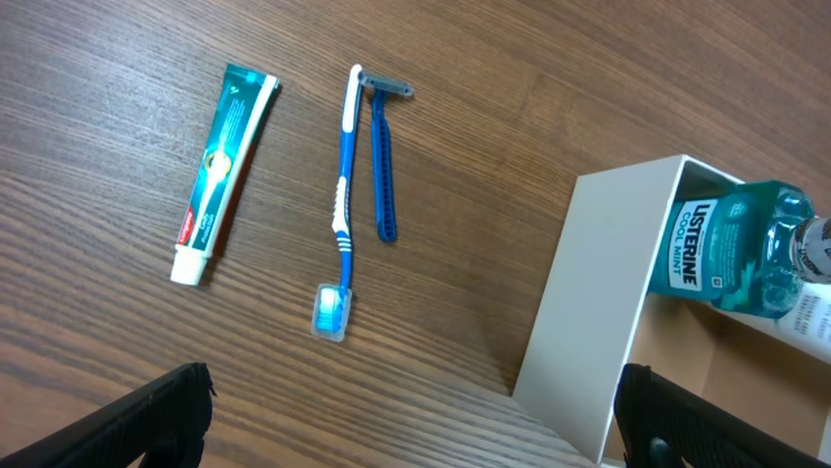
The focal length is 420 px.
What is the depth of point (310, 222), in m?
0.291
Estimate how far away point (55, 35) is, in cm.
25.6
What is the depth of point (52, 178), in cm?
25.4
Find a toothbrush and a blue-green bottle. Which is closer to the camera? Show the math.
Toothbrush: at (333, 299), depth ≈ 28.2 cm
Blue-green bottle: at (740, 258), depth ≈ 22.4 cm
Comparison: 22.4 < 28.2
Closer to the camera: blue-green bottle
